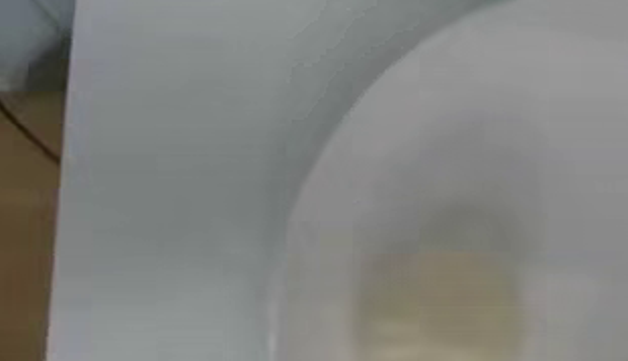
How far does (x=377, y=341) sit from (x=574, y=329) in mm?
101

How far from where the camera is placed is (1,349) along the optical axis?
1.070 metres

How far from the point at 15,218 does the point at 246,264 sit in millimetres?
859

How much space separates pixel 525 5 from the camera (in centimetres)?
30.2

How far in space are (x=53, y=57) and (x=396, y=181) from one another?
68.5cm

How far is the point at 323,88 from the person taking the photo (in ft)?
1.041

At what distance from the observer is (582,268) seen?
31.6 cm

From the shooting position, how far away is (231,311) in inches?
12.40

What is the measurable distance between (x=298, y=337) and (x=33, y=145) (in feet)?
2.864

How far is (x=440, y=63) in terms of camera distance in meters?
0.303

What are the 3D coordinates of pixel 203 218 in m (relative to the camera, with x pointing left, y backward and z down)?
(0.049, -0.315, 0.018)

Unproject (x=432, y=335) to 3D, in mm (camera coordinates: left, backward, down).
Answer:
(-57, -312, 74)

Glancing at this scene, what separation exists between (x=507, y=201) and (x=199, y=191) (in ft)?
0.473

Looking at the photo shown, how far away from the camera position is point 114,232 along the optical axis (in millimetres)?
314

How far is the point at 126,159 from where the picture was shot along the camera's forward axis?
31.5 cm

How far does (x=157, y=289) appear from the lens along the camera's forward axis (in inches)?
12.36

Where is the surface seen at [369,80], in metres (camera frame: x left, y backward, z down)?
(-0.027, -0.318, -0.046)

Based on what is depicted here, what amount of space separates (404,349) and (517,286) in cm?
6.4
